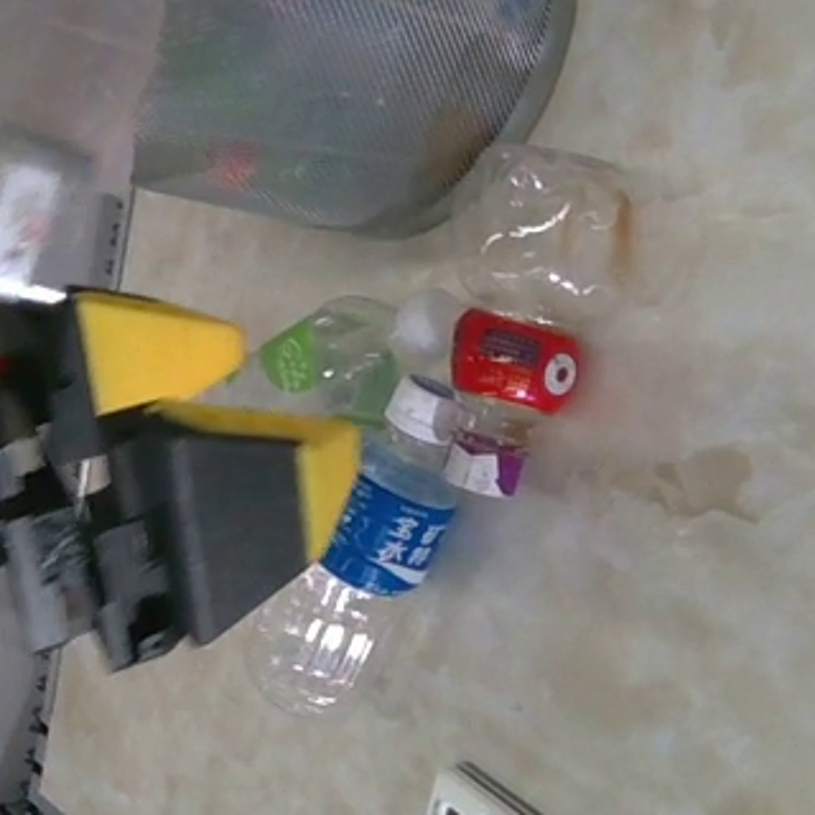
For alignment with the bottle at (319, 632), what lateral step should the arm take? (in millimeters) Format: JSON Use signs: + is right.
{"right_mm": -14}
